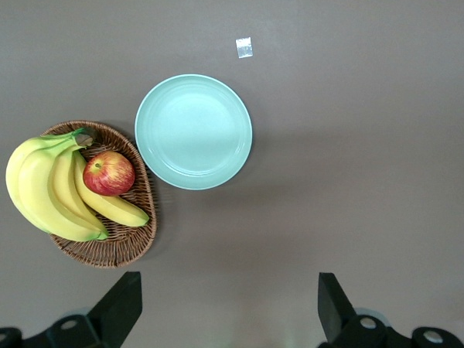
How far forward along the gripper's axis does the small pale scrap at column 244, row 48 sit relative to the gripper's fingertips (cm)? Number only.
35.0
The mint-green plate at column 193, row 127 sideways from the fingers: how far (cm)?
8.8 to the left
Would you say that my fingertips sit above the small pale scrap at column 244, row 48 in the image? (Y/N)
N
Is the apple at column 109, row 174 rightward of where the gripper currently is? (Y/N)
N
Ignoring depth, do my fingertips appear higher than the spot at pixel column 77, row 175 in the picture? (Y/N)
N
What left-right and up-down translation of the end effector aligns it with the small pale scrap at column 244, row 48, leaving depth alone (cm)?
0.1 to the right, 22.6 up
